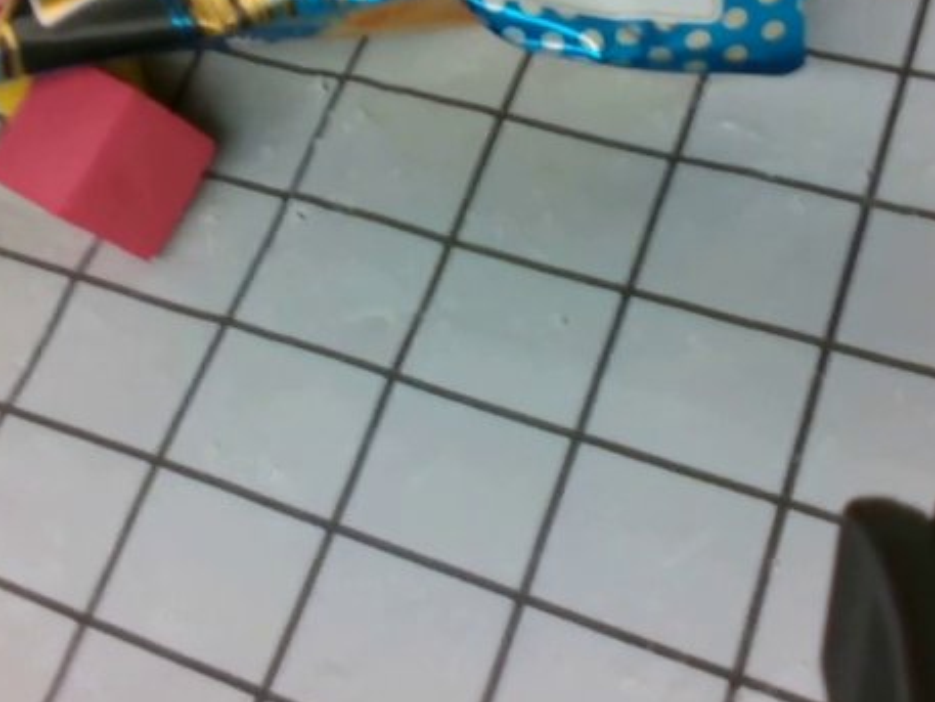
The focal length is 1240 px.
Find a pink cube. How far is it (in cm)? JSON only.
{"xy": [109, 160], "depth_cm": 29.9}
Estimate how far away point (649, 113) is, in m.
0.322
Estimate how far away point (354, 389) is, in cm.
30.2
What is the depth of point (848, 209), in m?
0.301
